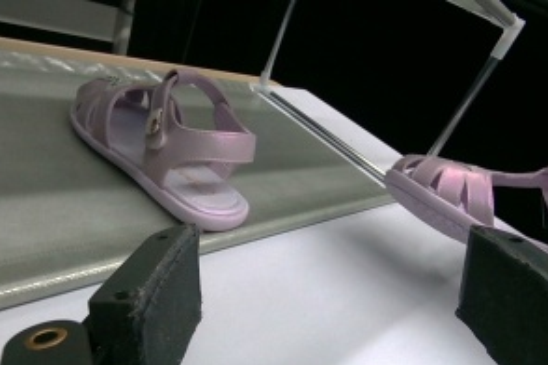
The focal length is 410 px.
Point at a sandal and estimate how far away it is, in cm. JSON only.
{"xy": [179, 159], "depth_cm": 23.1}
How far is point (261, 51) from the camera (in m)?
1.588
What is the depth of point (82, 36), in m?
1.503
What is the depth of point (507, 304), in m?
0.085
